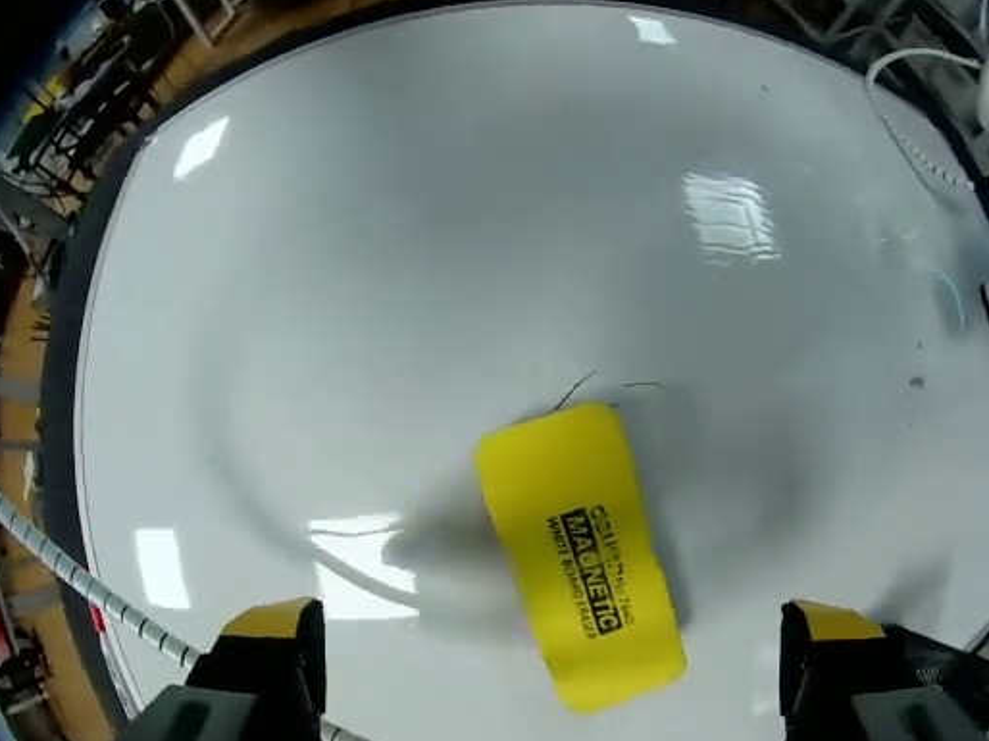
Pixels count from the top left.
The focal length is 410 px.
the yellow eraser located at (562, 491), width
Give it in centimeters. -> 4.6 centimeters.
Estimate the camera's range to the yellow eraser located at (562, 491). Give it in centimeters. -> 12.8 centimeters.
